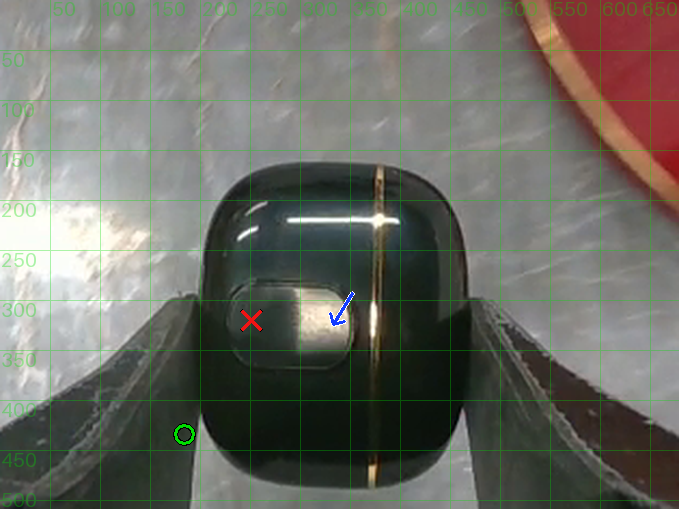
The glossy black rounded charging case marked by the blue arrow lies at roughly 12.9 centimetres from the camera.
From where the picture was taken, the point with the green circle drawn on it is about 12.4 centimetres away.
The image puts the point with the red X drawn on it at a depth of 13.0 centimetres.
